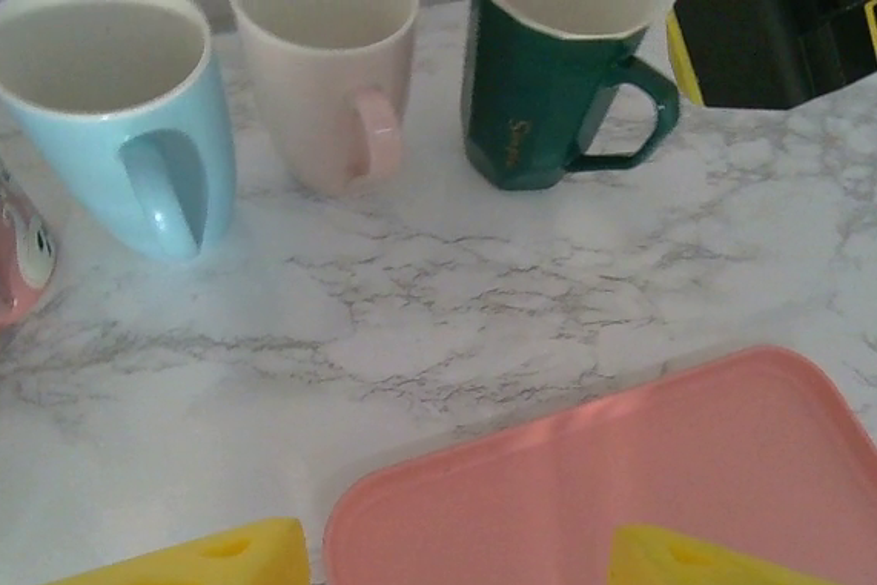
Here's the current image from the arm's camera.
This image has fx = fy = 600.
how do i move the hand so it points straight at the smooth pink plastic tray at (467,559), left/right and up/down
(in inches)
right: 0.1 inches, down: 5.0 inches

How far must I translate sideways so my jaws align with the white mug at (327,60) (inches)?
left: 2.2 inches

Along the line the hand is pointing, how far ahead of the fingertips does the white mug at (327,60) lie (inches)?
8.1 inches

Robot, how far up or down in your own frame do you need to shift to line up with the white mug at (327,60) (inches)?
up: 2.4 inches

